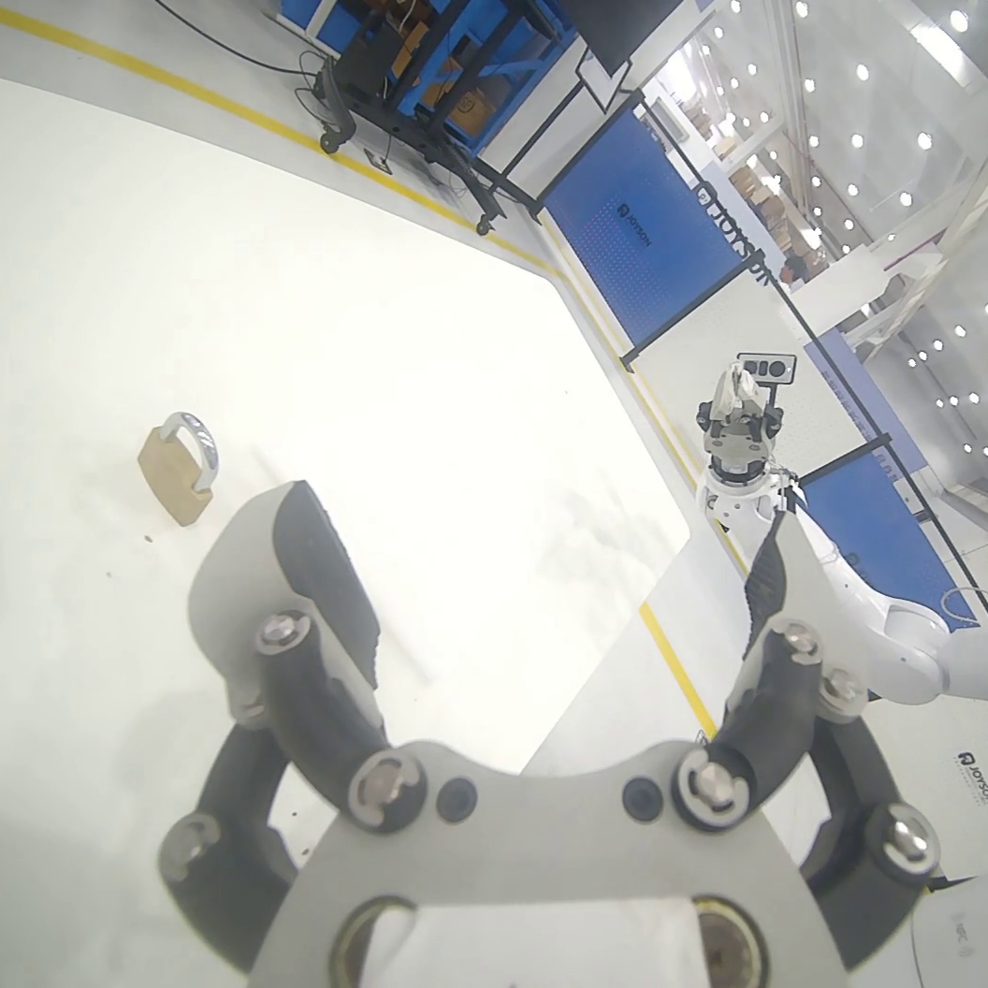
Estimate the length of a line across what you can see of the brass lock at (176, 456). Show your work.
Physical span ≈ 4.2 cm
Edge pixels: (156, 429), (209, 500)
Apparent span = √((209 − 156)² + (500 − 429)²) = 89 px
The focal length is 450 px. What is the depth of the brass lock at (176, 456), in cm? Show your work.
Distance = focal length × physical span / apparent span = 450 × 4.2 / 89 = 21.2 cm
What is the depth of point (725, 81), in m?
5.140
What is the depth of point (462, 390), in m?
0.500
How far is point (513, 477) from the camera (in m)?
0.498
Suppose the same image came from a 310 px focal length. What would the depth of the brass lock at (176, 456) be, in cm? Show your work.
Distance = focal length × physical span / apparent span = 310 × 4.2 / 89 = 14.6 cm
